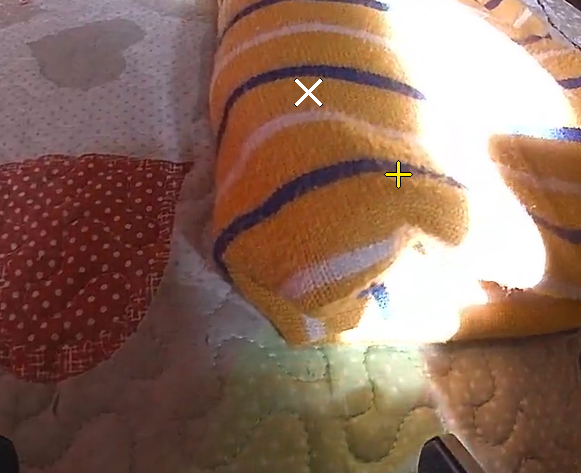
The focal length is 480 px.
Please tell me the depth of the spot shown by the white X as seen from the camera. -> 4.8 inches
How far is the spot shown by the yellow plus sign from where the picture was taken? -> 4.2 inches
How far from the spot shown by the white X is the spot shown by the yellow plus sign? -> 1.4 inches
